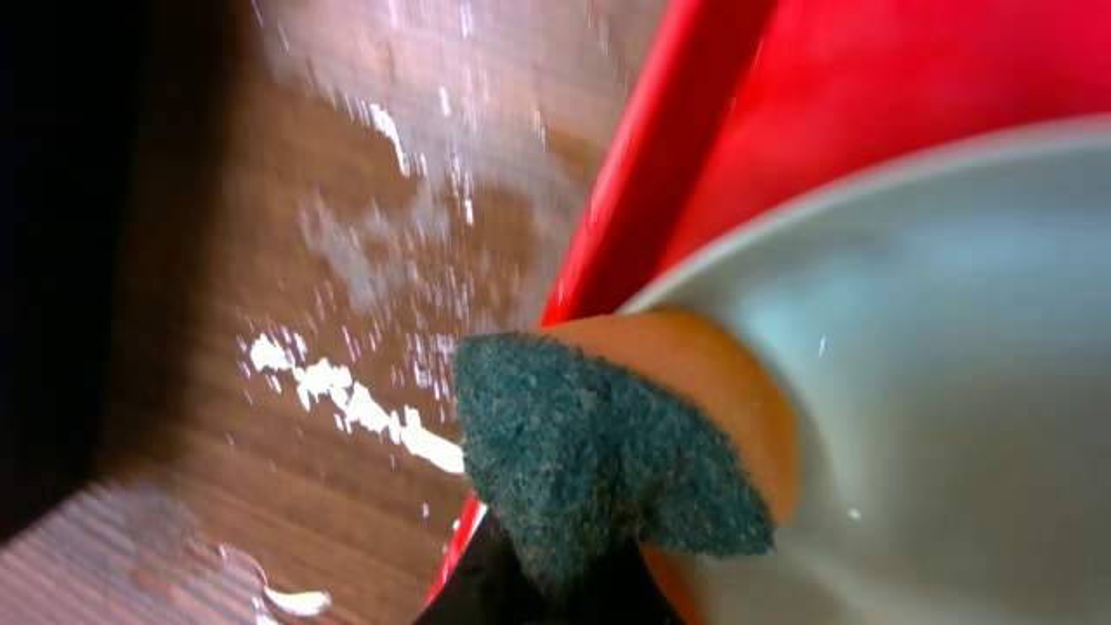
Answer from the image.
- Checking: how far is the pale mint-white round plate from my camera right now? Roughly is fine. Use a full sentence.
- The distance between the lens and the pale mint-white round plate is 0.09 m.
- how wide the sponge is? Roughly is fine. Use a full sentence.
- The physical width of the sponge comes out to 0.03 m.
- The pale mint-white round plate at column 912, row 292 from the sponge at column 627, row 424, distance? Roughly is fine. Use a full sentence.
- The 3D distance between the pale mint-white round plate at column 912, row 292 and the sponge at column 627, row 424 comes to 0.05 m.
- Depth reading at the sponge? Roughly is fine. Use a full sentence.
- As far as I can tell, the sponge is 0.07 m from the camera.
